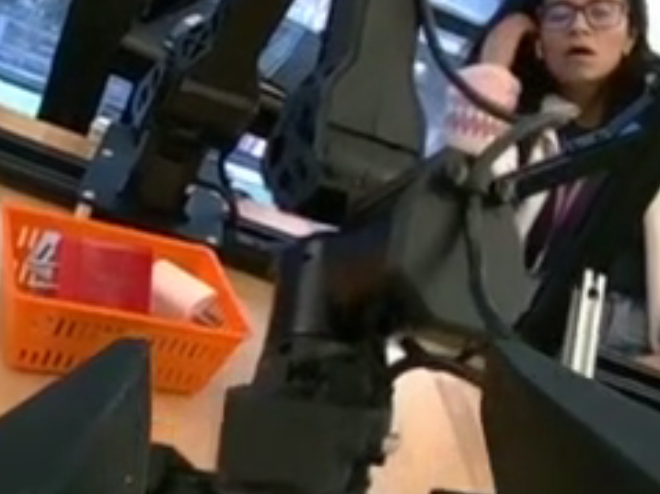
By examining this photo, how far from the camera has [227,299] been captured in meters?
0.595

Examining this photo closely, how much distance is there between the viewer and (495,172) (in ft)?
1.251

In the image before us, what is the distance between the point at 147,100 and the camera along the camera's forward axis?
2.419 feet

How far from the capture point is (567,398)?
89mm

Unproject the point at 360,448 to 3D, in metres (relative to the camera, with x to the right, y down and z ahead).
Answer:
(0.011, 0.079, 0.357)

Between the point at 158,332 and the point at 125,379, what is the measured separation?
0.453m

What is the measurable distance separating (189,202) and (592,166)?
1.119ft

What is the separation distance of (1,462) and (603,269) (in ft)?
2.568

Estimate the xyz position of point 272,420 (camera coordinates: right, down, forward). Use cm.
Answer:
(-2.4, 6.9, 36.0)

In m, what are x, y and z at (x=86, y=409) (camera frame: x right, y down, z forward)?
(-0.023, 0.015, 0.083)

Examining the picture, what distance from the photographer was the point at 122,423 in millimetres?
88

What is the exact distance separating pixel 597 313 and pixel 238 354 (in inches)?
13.00

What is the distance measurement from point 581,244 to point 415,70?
0.358m

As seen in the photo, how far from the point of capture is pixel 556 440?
0.286 feet

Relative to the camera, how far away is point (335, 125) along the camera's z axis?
0.427m

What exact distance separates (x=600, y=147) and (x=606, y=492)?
28.38 inches

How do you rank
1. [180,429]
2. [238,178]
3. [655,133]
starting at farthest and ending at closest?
[238,178]
[655,133]
[180,429]

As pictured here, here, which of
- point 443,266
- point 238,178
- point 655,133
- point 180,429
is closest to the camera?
point 443,266

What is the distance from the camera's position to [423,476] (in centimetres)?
62.5

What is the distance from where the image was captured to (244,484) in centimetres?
36.3

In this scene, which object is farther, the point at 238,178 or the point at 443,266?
the point at 238,178

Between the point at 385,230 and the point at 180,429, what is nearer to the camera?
the point at 385,230
